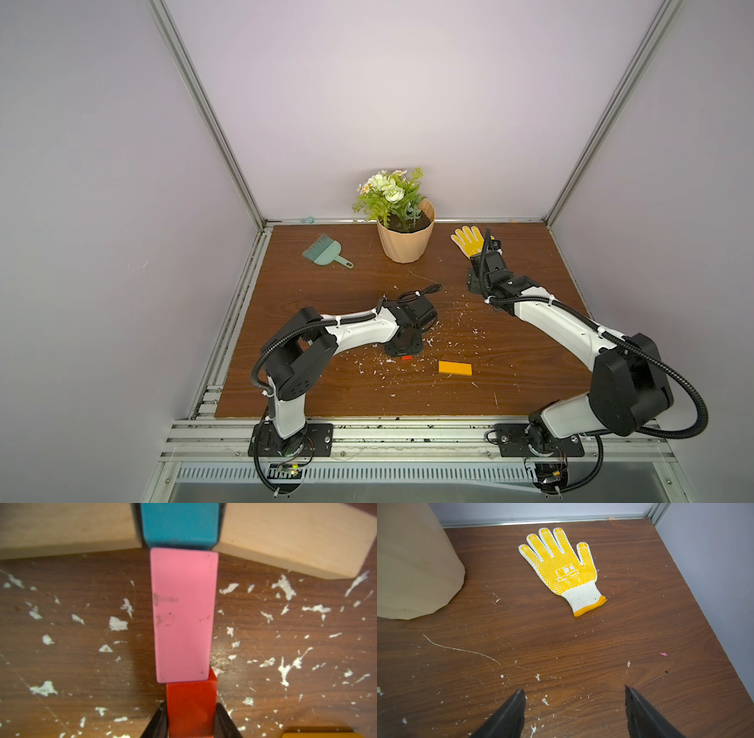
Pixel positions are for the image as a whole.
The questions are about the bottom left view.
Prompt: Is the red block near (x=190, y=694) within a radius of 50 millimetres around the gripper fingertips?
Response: yes

